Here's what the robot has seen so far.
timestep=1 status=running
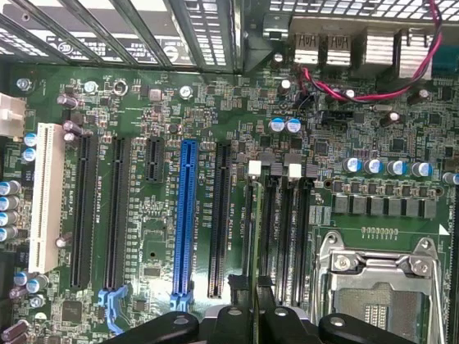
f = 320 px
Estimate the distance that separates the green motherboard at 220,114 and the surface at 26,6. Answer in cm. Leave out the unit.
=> 10.6
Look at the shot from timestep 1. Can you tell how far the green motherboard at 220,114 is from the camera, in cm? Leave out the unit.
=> 19.5
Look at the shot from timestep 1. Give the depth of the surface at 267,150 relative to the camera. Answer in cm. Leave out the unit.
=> 19.4
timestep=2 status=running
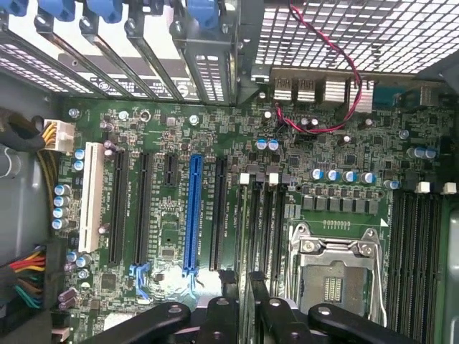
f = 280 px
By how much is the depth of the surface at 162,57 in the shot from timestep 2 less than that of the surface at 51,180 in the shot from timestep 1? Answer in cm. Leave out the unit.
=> 4.0
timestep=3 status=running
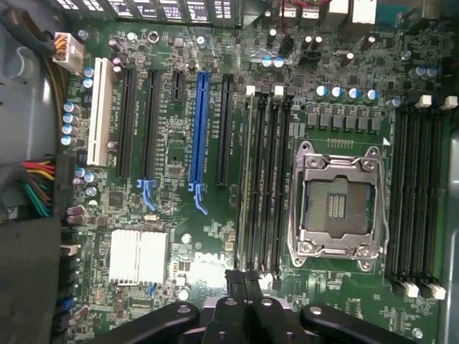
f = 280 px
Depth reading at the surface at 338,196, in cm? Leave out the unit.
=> 23.0
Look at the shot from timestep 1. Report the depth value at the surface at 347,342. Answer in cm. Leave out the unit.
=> 8.8
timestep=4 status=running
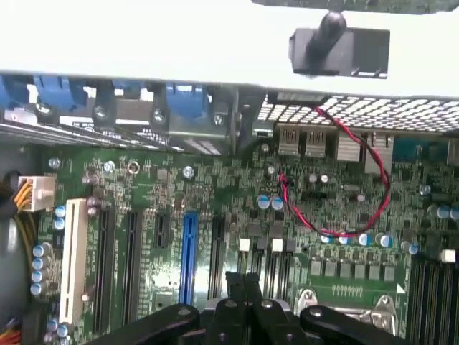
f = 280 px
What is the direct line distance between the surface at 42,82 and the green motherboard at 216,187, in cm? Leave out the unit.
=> 13.6
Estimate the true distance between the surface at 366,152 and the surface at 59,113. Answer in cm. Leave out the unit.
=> 16.3
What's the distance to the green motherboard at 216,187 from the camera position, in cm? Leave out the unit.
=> 20.6
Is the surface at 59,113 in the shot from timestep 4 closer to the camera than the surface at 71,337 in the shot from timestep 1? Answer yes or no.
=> Yes
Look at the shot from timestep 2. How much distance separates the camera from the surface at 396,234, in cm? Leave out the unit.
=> 22.3
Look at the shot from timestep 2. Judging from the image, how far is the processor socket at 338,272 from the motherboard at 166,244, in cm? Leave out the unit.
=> 14.0
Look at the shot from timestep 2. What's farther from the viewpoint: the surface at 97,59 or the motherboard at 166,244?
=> motherboard at 166,244
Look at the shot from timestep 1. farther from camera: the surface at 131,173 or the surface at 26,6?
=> surface at 131,173
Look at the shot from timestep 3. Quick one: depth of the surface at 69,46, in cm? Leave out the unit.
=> 21.6
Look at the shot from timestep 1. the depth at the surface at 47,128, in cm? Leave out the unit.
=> 18.5
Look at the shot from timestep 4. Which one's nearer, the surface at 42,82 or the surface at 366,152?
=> surface at 42,82
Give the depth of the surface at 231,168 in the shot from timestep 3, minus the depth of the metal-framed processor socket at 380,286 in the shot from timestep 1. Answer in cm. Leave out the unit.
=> 4.5
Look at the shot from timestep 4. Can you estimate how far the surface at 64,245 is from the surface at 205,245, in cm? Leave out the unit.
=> 10.3
